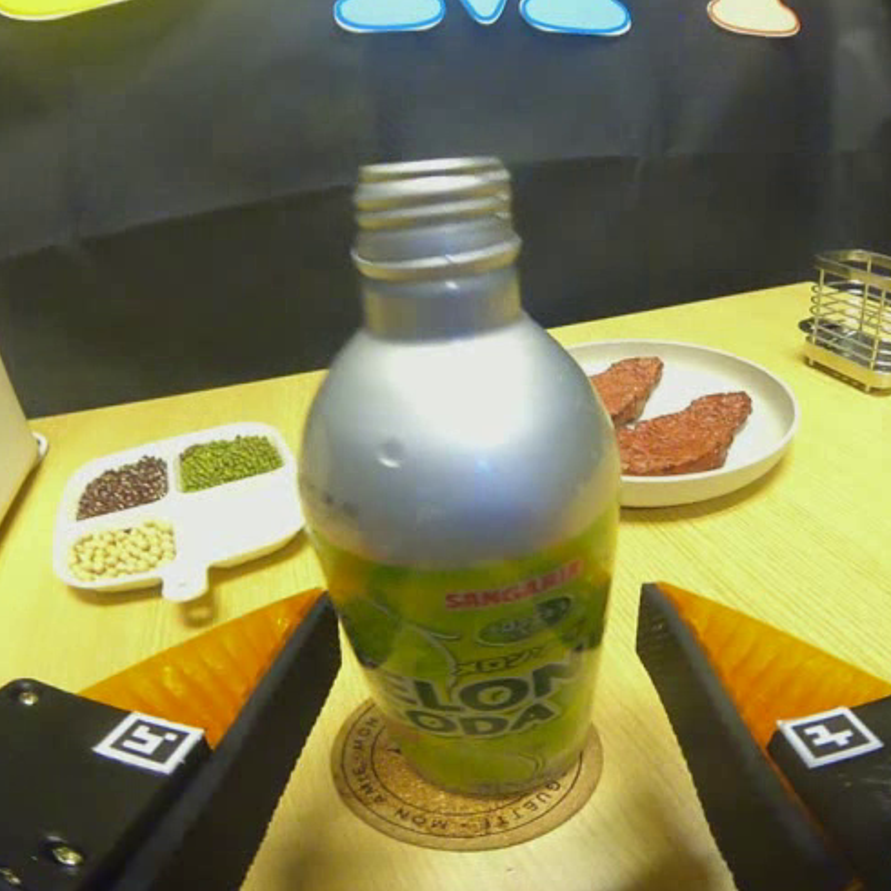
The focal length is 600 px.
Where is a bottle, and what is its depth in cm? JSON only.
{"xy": [462, 453], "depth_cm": 8.8}
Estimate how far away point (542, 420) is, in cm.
9.4
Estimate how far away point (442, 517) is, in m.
0.087
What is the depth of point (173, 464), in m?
0.337
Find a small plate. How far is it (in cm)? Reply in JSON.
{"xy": [704, 371], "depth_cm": 41.2}
